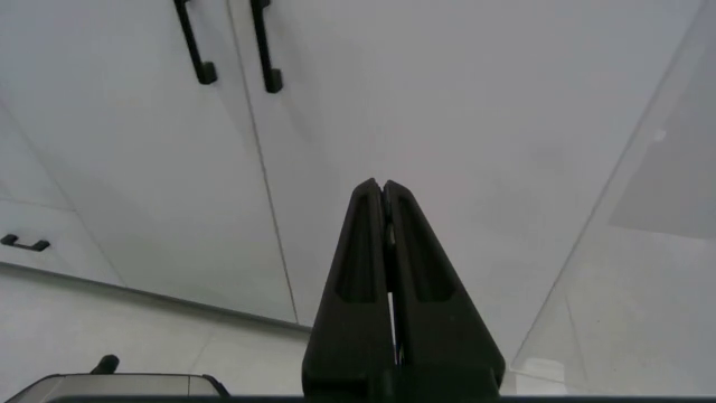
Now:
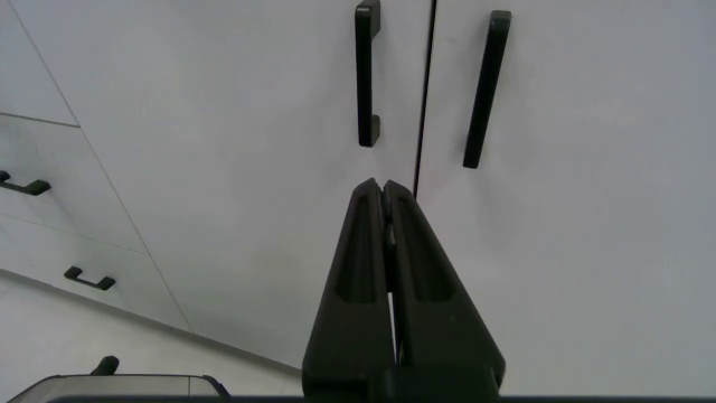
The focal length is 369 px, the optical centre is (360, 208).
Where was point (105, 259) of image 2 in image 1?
[38, 221]
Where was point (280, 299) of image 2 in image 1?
[182, 236]
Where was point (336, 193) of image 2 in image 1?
[196, 128]
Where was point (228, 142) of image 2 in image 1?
[111, 94]
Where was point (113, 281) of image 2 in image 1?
[47, 243]
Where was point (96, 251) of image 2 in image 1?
[27, 213]
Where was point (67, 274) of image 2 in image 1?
[4, 242]
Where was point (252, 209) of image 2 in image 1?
[142, 152]
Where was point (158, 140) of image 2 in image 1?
[59, 97]
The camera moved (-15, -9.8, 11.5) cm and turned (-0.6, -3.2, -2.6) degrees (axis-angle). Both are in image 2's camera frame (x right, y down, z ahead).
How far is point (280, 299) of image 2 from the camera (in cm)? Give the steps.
In image 1: (182, 236)
Lens distortion: small
With the camera's turn undone = (182, 236) rotated by (0.6, 3.2, 2.6) degrees = (206, 224)
Parallax in y = 224 - 299 = -75 px
Pixels from centre = 224 - 208 = 16 px
Depth = (focal length * move down - pixels from centre * move ahead) / parallax = (369 * (-9.8) - 16 * 11.5) / (-75) = (-3616.2 - 184) / (-75) = -3800.2 / (-75) = 50.7 cm
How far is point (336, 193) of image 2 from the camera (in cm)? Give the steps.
In image 1: (196, 128)
Lens distortion: small
With the camera's turn undone = (196, 128) rotated by (0.6, 3.2, 2.6) degrees = (224, 119)
Parallax in x = 224 - 336 = -112 px
Pixels from centre = 224 - 360 = -136 px
Depth = (focal length * move right - pixels from centre * move ahead) / parallax = (369 * (-15) - (-136) * 11.5) / (-112) = (-5535 - (-1564)) / (-112) = -3971 / (-112) = 35.5 cm
